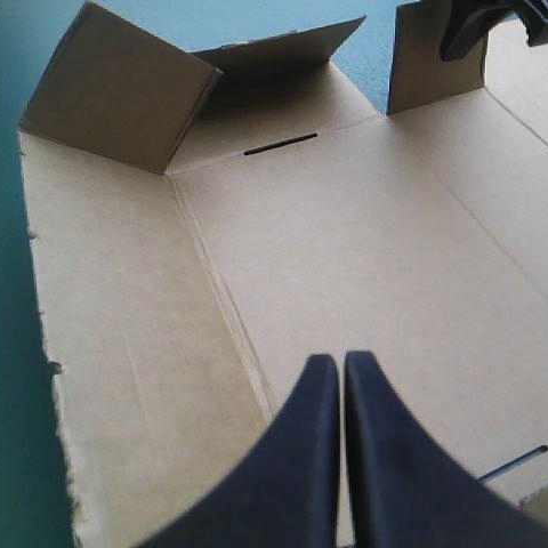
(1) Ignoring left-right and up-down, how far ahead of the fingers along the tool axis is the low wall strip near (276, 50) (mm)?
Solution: about 373 mm
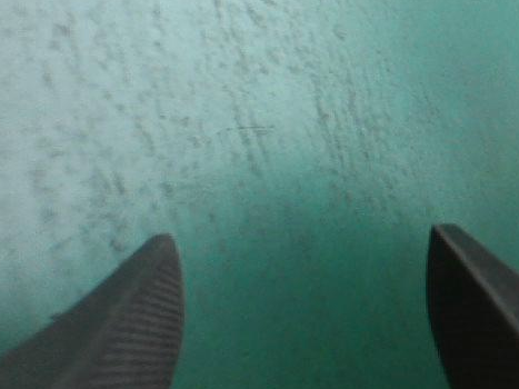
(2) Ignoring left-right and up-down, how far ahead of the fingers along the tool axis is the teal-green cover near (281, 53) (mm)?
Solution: about 166 mm
